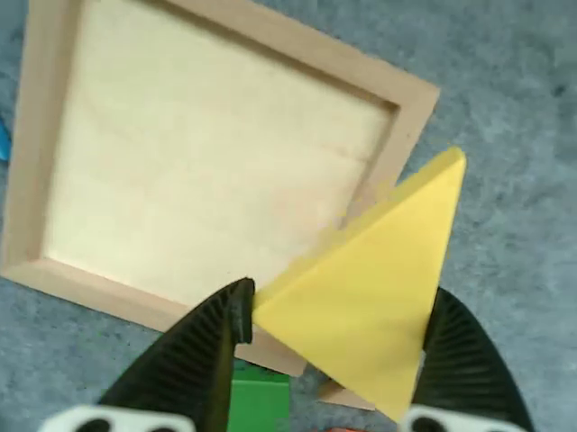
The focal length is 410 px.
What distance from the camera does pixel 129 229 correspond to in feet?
0.496

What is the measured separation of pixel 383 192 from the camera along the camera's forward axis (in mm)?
137

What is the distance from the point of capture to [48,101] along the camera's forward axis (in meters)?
0.129

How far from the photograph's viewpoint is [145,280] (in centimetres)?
15.9

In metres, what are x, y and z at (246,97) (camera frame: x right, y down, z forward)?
(-0.017, -0.039, 0.133)

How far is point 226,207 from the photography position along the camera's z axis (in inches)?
5.77

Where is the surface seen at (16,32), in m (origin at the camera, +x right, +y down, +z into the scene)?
(-0.091, -0.059, 0.130)

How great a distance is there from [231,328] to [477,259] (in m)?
0.099

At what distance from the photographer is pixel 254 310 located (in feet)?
0.368

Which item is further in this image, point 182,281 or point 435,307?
point 182,281

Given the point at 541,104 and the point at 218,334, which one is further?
the point at 541,104

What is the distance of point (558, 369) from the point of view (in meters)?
0.170

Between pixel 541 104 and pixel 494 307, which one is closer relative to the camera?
pixel 541 104

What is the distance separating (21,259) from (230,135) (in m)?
0.091

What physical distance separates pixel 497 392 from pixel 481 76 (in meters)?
0.097

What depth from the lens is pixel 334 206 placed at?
0.467 ft

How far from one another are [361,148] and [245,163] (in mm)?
40
